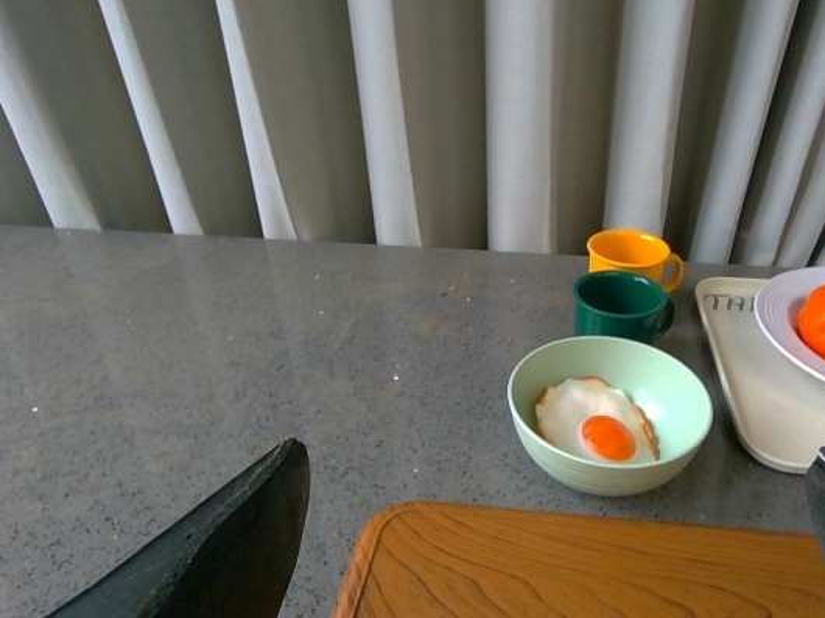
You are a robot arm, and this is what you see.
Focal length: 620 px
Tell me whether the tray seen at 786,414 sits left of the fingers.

nope

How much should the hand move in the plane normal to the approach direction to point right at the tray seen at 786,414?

Go 0.212 meters right and 0.222 meters down.

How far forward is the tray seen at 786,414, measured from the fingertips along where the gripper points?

About 0.299 meters along the axis.

